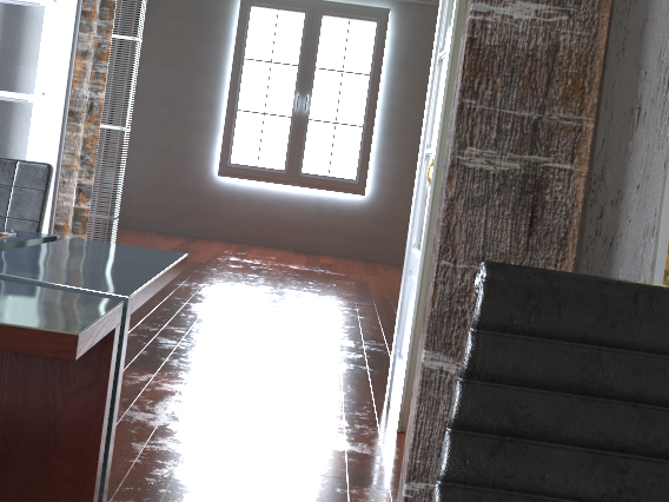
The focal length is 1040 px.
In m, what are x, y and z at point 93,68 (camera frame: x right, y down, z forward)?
(-1.06, -0.80, 4.52)

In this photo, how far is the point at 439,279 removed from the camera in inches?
54.2

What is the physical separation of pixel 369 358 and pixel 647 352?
4789 mm

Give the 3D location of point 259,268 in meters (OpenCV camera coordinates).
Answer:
(-0.66, 0.15, 9.23)

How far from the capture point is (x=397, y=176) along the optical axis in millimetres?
11131

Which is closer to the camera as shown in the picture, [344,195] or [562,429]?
[562,429]

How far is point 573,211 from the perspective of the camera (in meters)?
1.37

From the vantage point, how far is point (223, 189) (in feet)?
36.5

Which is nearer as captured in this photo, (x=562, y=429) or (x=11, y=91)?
(x=562, y=429)

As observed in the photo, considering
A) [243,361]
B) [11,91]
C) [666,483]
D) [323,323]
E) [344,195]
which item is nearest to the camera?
[666,483]

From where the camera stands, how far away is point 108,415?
2798 millimetres

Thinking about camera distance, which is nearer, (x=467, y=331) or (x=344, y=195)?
(x=467, y=331)

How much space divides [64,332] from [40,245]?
1.41 meters

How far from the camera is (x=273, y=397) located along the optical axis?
466 cm

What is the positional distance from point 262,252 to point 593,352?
9475mm

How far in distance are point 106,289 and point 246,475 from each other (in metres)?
1.02

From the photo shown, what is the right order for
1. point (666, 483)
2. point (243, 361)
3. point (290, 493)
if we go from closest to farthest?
point (666, 483) → point (290, 493) → point (243, 361)

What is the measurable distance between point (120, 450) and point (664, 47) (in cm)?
268

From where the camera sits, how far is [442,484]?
1070 mm

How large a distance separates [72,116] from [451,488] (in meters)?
3.79

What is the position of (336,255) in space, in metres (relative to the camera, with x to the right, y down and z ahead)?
(0.02, 0.04, 11.20)

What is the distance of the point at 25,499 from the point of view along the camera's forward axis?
2.71 m

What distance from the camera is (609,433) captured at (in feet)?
3.55
